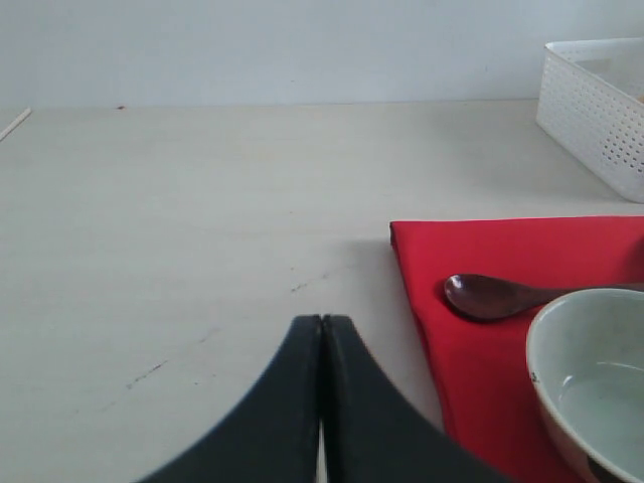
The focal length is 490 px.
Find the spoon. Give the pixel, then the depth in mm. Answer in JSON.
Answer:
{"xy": [493, 298], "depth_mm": 351}

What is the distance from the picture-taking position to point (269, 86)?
679 mm

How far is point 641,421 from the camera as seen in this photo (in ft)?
0.92

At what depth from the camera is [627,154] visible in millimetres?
468

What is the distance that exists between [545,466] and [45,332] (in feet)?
1.09

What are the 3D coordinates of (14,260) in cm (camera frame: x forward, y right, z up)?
(42.2, -25.7, -3.4)

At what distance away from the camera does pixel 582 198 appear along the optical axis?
0.49 m

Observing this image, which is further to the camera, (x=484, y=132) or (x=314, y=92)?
(x=314, y=92)

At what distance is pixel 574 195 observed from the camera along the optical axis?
49.5 cm

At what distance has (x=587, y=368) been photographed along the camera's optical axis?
29.9 centimetres

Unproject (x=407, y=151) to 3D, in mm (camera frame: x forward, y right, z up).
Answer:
(577, 101, 79)

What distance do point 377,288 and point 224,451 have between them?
32.9cm

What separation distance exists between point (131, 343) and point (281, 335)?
0.374 ft

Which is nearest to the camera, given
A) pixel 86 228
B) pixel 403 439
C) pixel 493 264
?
pixel 403 439

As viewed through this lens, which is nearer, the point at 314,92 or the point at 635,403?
the point at 635,403

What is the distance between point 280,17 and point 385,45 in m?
0.14

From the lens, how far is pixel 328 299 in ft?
1.25

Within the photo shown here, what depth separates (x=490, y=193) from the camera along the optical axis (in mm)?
497

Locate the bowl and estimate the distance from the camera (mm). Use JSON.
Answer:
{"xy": [594, 373], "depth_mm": 300}
